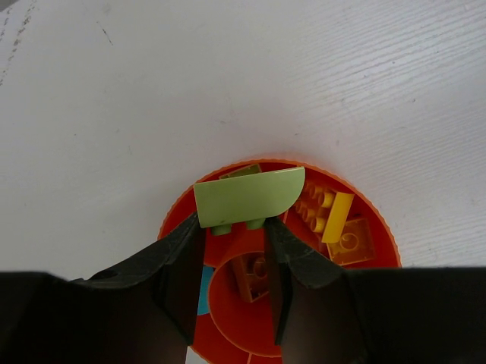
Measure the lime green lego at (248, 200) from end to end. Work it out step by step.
Actual span ~ 4.5 cm
Endpoints: (197, 209), (299, 193)
Span in the image = sqrt((299 - 197)**2 + (209 - 193)**2) = 103 px
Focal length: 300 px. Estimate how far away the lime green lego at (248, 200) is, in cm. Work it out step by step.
Distance from the camera = focal length * actual span / span in the image = 300 * 4.5 / 103 = 13.1 cm
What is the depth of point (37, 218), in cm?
32.2
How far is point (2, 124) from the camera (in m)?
0.309
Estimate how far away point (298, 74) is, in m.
0.243
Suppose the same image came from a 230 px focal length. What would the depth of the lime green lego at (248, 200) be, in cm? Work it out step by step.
Distance from the camera = focal length * actual span / span in the image = 230 * 4.5 / 103 = 10.0 cm
